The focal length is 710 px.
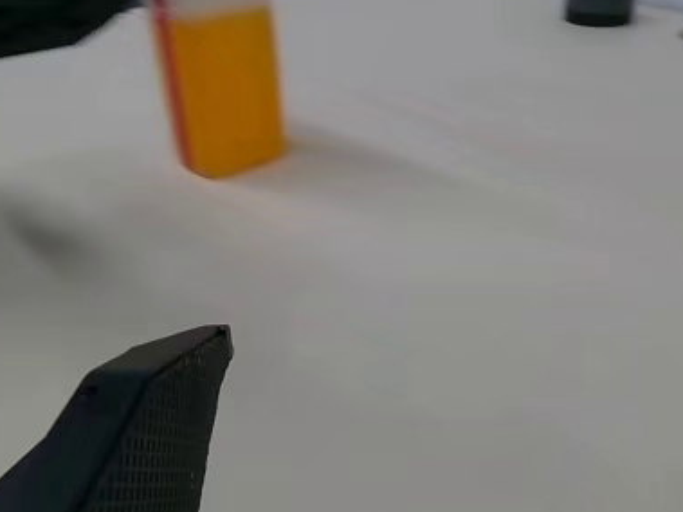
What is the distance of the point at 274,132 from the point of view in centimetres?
41.2

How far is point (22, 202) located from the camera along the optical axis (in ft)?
1.273

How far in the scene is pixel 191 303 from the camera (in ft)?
0.967

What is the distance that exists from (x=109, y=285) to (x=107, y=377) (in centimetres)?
24.2

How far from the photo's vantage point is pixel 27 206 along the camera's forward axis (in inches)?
15.09

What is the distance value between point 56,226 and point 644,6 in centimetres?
60.4

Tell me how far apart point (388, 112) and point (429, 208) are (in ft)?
0.447

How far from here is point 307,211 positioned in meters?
0.360

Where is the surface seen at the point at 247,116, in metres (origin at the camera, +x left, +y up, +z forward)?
(0.051, 0.077, 0.399)

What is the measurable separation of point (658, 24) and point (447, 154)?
0.364 metres

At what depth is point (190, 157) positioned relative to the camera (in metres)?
0.401

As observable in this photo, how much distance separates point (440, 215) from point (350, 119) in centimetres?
14.3

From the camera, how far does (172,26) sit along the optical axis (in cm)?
36.6

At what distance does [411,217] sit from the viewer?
349 mm

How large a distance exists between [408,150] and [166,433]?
0.352m

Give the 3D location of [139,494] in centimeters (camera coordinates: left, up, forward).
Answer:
(2.0, -2.4, 7.1)

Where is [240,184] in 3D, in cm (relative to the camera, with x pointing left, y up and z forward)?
(5.4, 3.8, 39.3)

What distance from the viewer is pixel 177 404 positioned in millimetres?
84
